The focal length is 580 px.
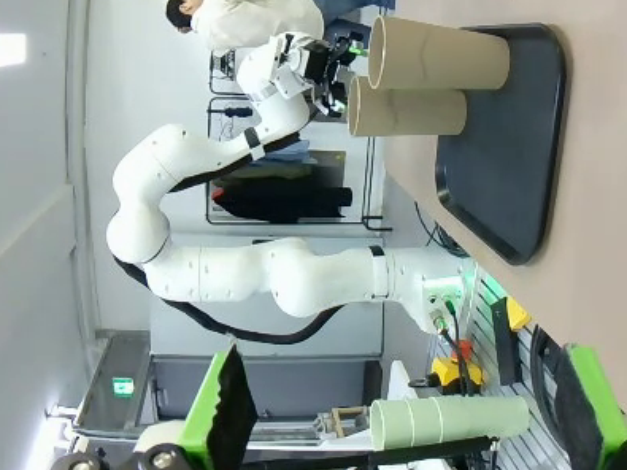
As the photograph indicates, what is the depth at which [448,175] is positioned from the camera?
2.763ft

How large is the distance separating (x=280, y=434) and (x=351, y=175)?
2.05 meters

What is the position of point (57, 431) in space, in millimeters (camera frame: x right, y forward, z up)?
(-1795, 3585, -1351)

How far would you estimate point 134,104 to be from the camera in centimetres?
419.8

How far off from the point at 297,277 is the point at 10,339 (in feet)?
9.30

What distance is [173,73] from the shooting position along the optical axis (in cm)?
416.7

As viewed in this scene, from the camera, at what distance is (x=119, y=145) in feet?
14.01

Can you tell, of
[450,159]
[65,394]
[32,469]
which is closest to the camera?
[450,159]

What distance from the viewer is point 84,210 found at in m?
4.31

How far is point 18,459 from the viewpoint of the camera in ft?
10.23

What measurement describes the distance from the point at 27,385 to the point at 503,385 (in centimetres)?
338.3

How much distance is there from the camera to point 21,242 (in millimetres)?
3200

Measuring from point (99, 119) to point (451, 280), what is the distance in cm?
377.2

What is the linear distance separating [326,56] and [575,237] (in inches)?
23.81

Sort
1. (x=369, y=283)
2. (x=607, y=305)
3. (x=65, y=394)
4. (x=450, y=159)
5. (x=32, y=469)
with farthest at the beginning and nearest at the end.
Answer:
(x=65, y=394)
(x=32, y=469)
(x=369, y=283)
(x=450, y=159)
(x=607, y=305)

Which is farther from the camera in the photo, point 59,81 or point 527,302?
point 59,81

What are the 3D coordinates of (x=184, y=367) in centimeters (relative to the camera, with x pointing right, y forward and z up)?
(-113.6, 487.5, -115.0)

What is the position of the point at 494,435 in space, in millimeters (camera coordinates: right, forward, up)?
(281, 857, -327)

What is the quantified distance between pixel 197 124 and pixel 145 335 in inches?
78.06

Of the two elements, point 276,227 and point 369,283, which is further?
point 276,227

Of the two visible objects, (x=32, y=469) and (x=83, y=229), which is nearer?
(x=32, y=469)

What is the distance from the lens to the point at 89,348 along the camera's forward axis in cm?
468.3

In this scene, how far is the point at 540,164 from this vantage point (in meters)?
0.56
